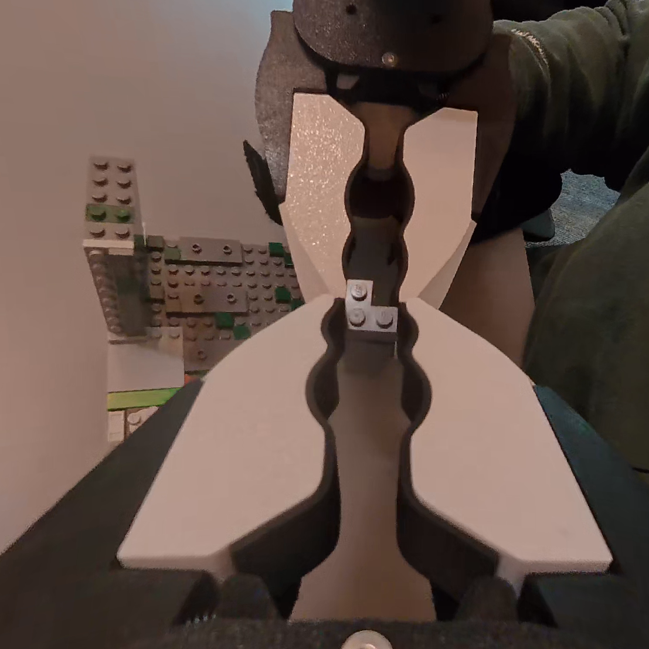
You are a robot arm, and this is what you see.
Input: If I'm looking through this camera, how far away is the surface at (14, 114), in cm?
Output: ~29.0 cm
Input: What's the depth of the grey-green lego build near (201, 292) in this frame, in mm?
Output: ~260 mm
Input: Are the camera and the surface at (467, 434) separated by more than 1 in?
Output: yes
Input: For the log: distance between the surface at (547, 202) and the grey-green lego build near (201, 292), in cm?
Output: ~28.8 cm
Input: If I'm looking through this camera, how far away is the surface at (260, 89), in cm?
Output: ~17.4 cm
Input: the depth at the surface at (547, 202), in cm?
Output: ~37.5 cm
